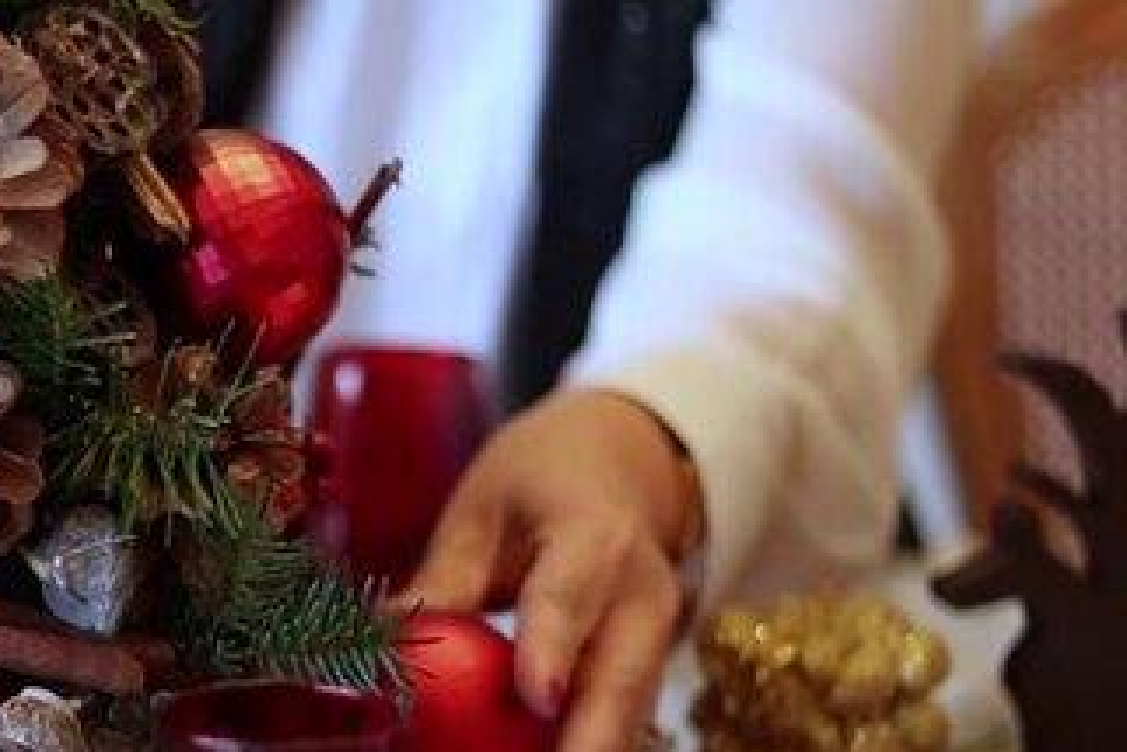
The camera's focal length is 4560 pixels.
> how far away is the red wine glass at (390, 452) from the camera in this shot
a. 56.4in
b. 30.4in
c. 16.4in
a. 56.4in
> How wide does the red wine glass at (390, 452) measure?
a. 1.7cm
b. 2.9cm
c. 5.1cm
c. 5.1cm
